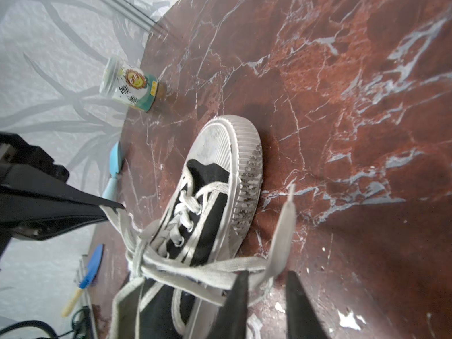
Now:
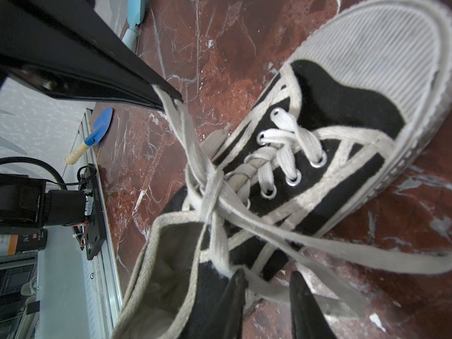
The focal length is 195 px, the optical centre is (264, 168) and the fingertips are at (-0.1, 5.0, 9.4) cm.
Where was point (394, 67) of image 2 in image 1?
[216, 149]
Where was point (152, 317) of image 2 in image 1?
out of view
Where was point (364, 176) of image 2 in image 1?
[219, 207]
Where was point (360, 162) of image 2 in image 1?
[212, 201]
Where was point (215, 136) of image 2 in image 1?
[153, 223]
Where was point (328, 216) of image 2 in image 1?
[211, 237]
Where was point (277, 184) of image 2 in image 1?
[183, 235]
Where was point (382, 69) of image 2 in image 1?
[213, 152]
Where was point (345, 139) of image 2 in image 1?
[204, 193]
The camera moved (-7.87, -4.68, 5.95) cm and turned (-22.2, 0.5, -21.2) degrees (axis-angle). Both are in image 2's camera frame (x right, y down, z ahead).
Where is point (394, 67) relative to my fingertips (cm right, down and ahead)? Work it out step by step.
Match in image 1: (216, 149)
Lens distortion: small
Without the rotation = (216, 149) rotated by (22.2, -0.5, 21.2) degrees = (234, 47)
Disparity in x = 234 - 394 = -160 px
Pixels from centre = 234 - 264 = -30 px
Depth = (focal length · move right - pixels from centre · move ahead) / disparity = (195 · (-7.87) - (-30) · 5.95) / (-160) = (-1534.65 - (-178.5)) / (-160) = -1356.15 / (-160) = 8.5 cm
Right of the camera ≈ 5.6 cm
Down from the camera ≈ -4.1 cm
From the fingertips = (right, down, depth) - fingertips = (5.6, -4.1, 8.5) - (-0.1, 5.0, 9.4) = (5.7, -9.1, -0.9) cm
Is that point where the fingertips would close? no
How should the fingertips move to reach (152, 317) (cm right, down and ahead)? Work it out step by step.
Match in image 1: out of view, so can't triangulate
Depth by eye ≈ 12.6 cm
Right of the camera ≈ -7.3 cm
Down from the camera ≈ 9.1 cm
From the fingertips = (right, down, depth) - fingertips = (-7.3, 9.1, 12.6) - (-0.1, 5.0, 9.4) = (-7.2, 4.1, 3.2) cm
Is that point where the fingertips would close? no
